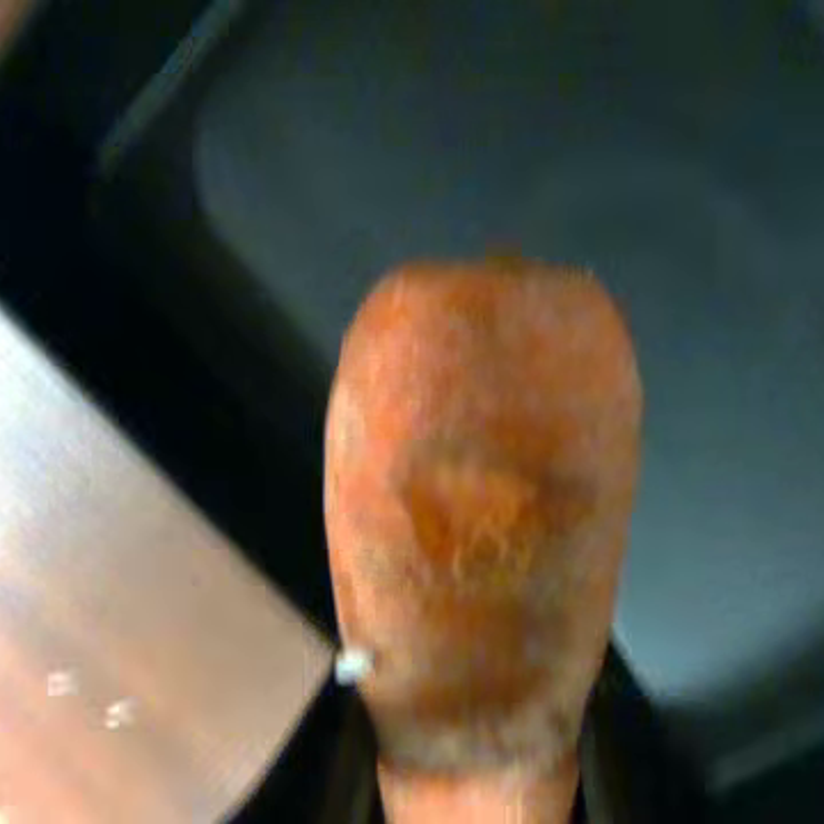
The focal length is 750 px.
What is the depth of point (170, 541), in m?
0.233
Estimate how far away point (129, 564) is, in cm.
23.8
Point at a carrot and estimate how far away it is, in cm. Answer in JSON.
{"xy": [488, 392], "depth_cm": 6.9}
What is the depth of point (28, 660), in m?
0.260
